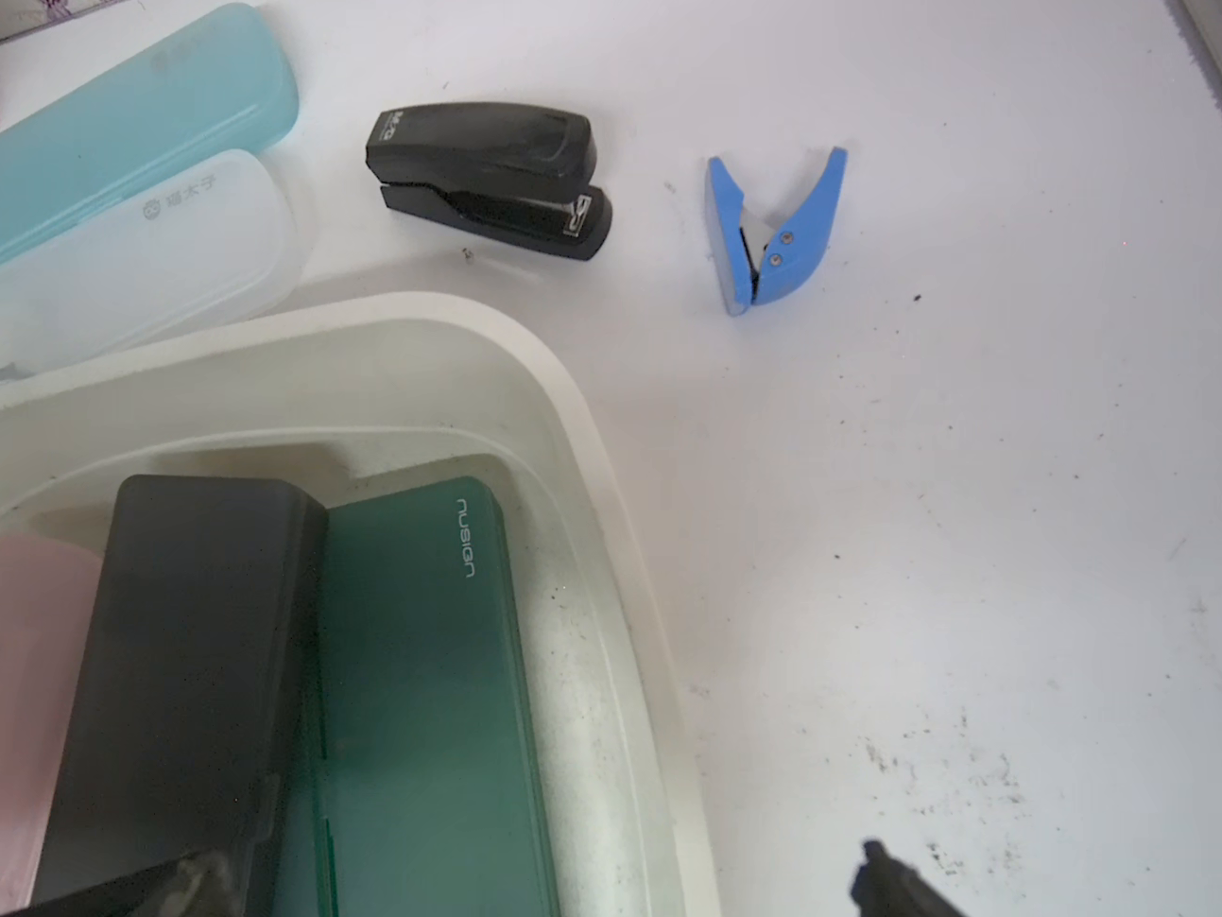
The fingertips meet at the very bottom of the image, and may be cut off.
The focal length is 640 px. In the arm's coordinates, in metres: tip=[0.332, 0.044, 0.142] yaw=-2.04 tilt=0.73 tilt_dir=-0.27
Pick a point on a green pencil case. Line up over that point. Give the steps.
Green pencil case: at (436, 752)
Spot straight below the gripper: (597, 784)
Gap right in the picture ~ -0.053 m
Gap up in the picture ~ 0.010 m
Picture right, in the arm's axes = (cos(yaw), sin(yaw)) = (cos(-2.04), sin(-2.04)) = (-0.452, -0.892)
Picture up, in the arm's axes = (-sin(yaw), cos(yaw)) = (0.892, -0.452)
Move = gap right * picture right + gap up * picture up = -0.053 * (-0.452, -0.892) + 0.010 * (0.892, -0.452) = (0.033, 0.043) m
Goal = tip + move = (0.332, 0.044) + (0.033, 0.043) = (0.365, 0.087) m
Distance to move = sqrt(0.033**2 + 0.043**2) = 0.054 m
Lined up already (within 0.02 m)? 0.054 >= 0.02, so no
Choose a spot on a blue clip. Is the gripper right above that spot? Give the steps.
Blue clip: at (770, 242)
Spot straight below the gripper: (597, 784)
Gap right in the picture ~ 0.068 m
Gap up in the picture ~ 0.182 m
Picture right, in the arm's axes = (cos(yaw), sin(yaw)) = (cos(-2.04), sin(-2.04)) = (-0.452, -0.892)
Picture up, in the arm's axes = (-sin(yaw), cos(yaw)) = (0.892, -0.452)
Move = gap right * picture right + gap up * picture up = 0.068 * (-0.452, -0.892) + 0.182 * (0.892, -0.452) = (0.132, -0.143) m
Goal = tip + move = (0.332, 0.044) + (0.132, -0.143) = (0.464, -0.099) m
Distance to move = sqrt(0.132**2 + (-0.143)**2) = 0.195 m
Lined up (within 0.02 m)? 0.195 >= 0.02, so no
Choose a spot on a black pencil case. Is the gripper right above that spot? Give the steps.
Black pencil case: at (199, 653)
Spot straight below the gripper: (597, 784)
Gap right in the picture ~ -0.129 m
Gap up in the picture ~ 0.040 m
Picture right, in the arm's axes = (cos(yaw), sin(yaw)) = (cos(-2.04), sin(-2.04)) = (-0.452, -0.892)
Picture up, in the arm's axes = (-sin(yaw), cos(yaw)) = (0.892, -0.452)
Move = gap right * picture right + gap up * picture up = -0.129 * (-0.452, -0.892) + 0.040 * (0.892, -0.452) = (0.094, 0.097) m
Goal = tip + move = (0.332, 0.044) + (0.094, 0.097) = (0.426, 0.141) m
Distance to move = sqrt(0.094**2 + 0.097**2) = 0.135 m
Lined up (within 0.02 m)? 0.135 >= 0.02, so no
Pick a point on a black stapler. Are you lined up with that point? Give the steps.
Black stapler: at (490, 177)
Spot straight below the gripper: (597, 784)
Gap right in the picture ~ -0.037 m
Gap up in the picture ~ 0.214 m
Picture right, in the arm's axes = (cos(yaw), sin(yaw)) = (cos(-2.04), sin(-2.04)) = (-0.452, -0.892)
Picture up, in the arm's axes = (-sin(yaw), cos(yaw)) = (0.892, -0.452)
Move = gap right * picture right + gap up * picture up = -0.037 * (-0.452, -0.892) + 0.214 * (0.892, -0.452) = (0.208, -0.064) m
Goal = tip + move = (0.332, 0.044) + (0.208, -0.064) = (0.540, -0.020) m
Distance to move = sqrt(0.208**2 + (-0.064)**2) = 0.218 m
Lined up (within 0.02 m)? 0.218 >= 0.02, so no
